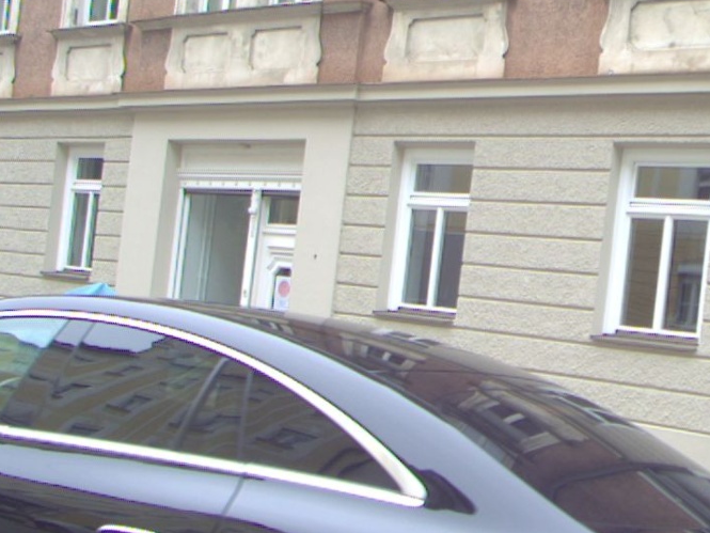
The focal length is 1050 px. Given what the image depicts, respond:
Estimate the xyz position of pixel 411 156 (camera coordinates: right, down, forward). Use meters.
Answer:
(0.65, -1.16, 11.81)

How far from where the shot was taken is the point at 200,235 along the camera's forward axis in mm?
14667

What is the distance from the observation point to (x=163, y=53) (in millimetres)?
14506

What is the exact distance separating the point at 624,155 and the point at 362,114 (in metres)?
3.31

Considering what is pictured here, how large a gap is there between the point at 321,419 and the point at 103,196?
12781 millimetres

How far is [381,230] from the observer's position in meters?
11.7

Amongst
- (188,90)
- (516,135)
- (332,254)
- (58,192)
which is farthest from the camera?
(58,192)

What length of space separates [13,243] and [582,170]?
9575 mm

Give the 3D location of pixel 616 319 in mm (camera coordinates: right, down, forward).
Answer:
(2515, 486, 9885)

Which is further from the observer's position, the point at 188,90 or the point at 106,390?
the point at 188,90

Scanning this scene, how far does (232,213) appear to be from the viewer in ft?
49.4

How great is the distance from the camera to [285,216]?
13.8 metres

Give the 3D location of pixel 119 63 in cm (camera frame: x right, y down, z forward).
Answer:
(-308, -259, 1518)

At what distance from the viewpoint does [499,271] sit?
1059 cm

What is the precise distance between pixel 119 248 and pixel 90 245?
3.48 feet

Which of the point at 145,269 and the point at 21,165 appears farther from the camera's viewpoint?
the point at 21,165

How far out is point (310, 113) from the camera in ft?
41.4

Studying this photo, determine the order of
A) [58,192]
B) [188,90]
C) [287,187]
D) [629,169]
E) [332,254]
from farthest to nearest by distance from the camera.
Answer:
[58,192]
[188,90]
[287,187]
[332,254]
[629,169]

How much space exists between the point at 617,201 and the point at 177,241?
6524 millimetres

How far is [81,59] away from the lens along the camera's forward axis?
52.0ft

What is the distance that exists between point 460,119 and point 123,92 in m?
5.72

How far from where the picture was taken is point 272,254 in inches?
525

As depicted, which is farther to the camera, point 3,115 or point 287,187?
point 3,115
